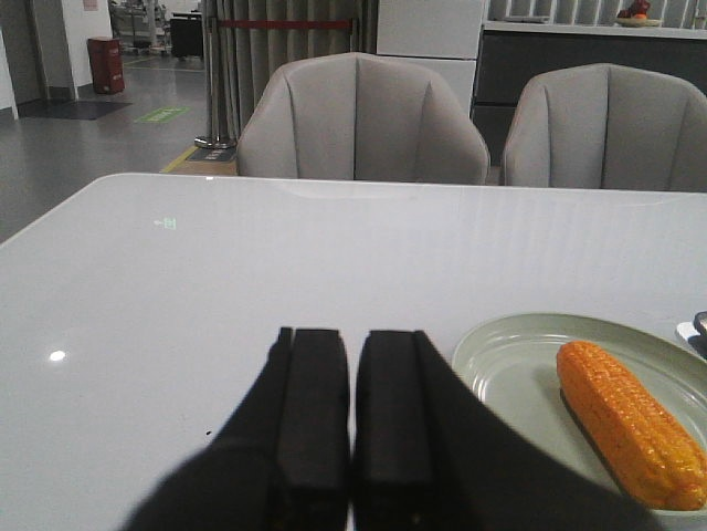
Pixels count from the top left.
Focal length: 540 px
camera proximity the surface at (476,465) vs the plate at pixel (503,366) = The surface at (476,465).
the surface at (272,323) z distance from camera = 48 cm.
line length the surface at (351,462) to the surface at (344,157) = 108 cm.
measured depth of the surface at (351,462) = 8 cm.
Euclidean the plate at pixel (503,366)–the surface at (494,197) = 45 cm.
the surface at (494,197) z distance from camera = 82 cm.
